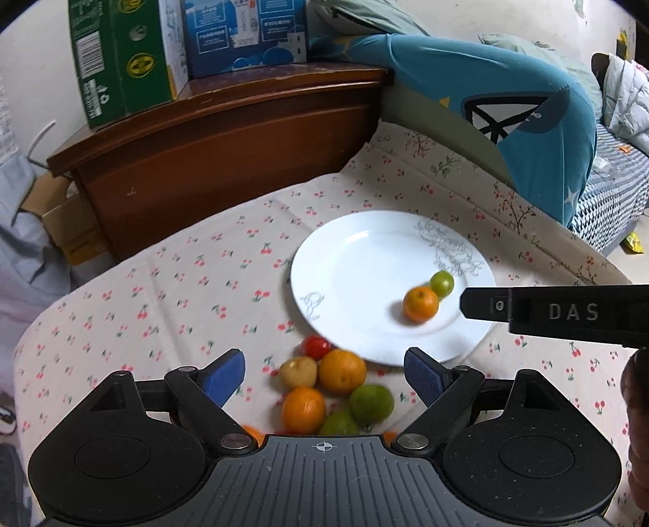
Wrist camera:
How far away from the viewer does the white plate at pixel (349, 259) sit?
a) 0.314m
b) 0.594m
a
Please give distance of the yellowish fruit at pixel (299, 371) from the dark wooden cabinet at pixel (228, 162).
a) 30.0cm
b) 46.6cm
a
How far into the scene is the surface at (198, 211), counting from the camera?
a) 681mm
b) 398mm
b
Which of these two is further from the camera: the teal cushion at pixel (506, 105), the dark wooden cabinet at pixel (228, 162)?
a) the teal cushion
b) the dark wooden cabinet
b
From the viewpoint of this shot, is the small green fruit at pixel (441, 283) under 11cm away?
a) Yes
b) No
b
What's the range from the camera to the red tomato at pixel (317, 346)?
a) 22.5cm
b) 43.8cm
a
